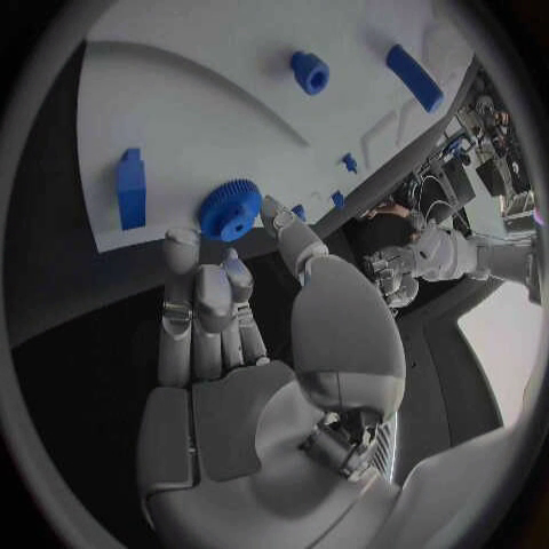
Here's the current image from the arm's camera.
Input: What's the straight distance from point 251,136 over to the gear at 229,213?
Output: around 51 mm
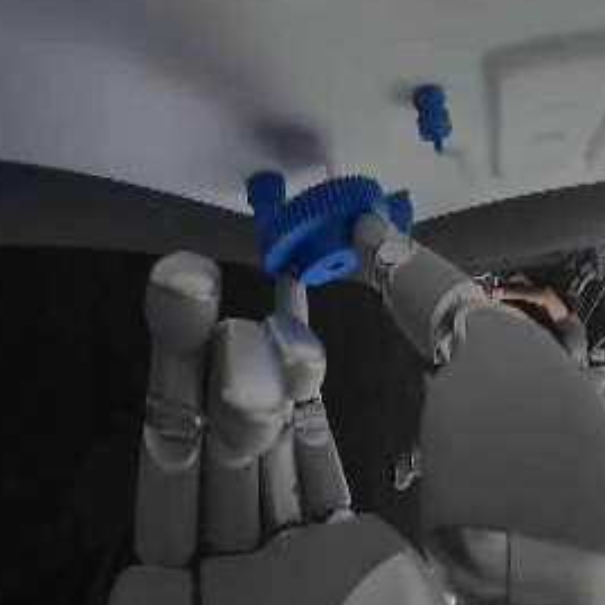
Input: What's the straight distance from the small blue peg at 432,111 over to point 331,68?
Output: around 42 mm
